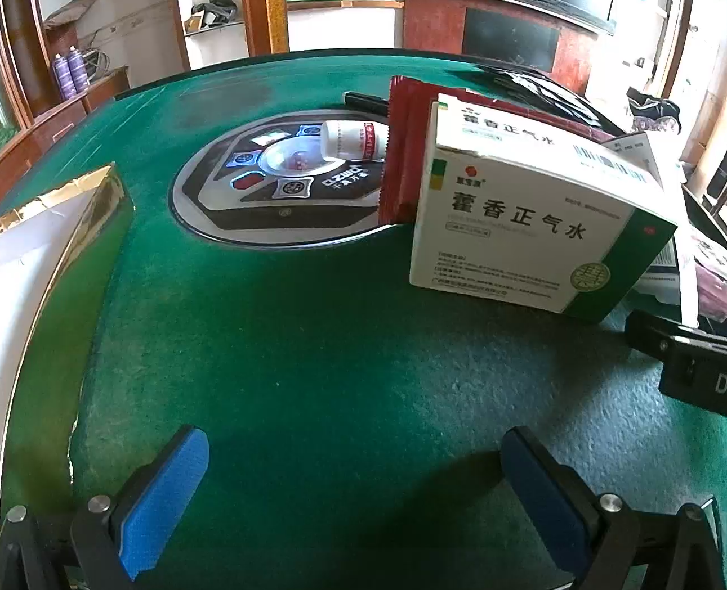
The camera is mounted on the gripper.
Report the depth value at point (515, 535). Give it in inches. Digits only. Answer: 3.4
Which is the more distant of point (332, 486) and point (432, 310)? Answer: point (432, 310)
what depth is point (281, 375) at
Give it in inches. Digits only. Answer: 4.9
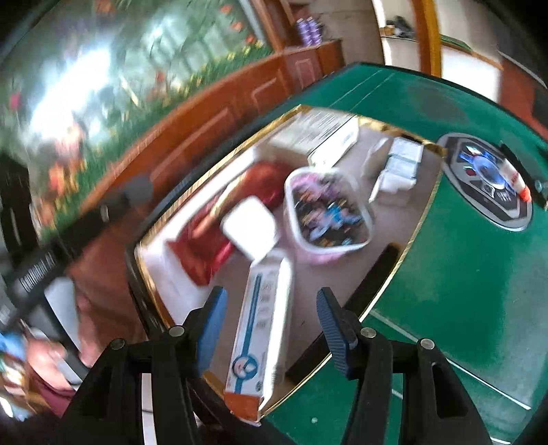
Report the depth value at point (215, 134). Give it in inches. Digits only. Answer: 37.9
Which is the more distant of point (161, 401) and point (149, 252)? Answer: point (149, 252)
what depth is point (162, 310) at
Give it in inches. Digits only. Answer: 6.8
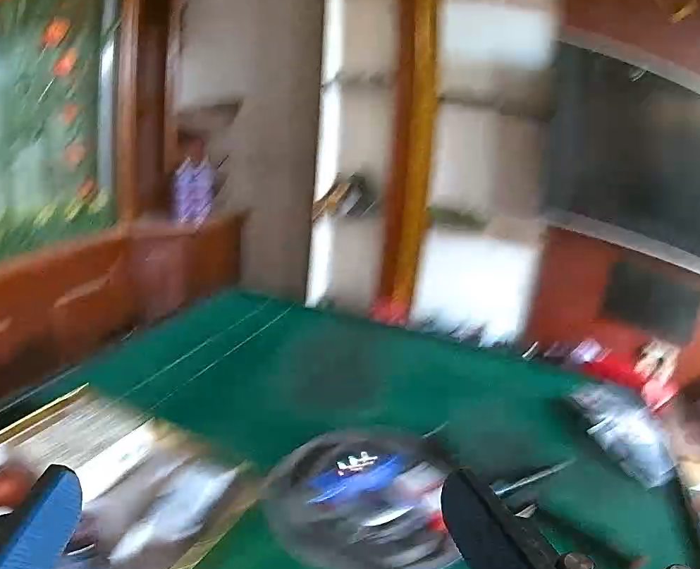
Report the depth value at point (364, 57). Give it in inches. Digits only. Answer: 59.8
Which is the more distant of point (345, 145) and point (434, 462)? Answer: point (345, 145)
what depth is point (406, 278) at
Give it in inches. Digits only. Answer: 66.0
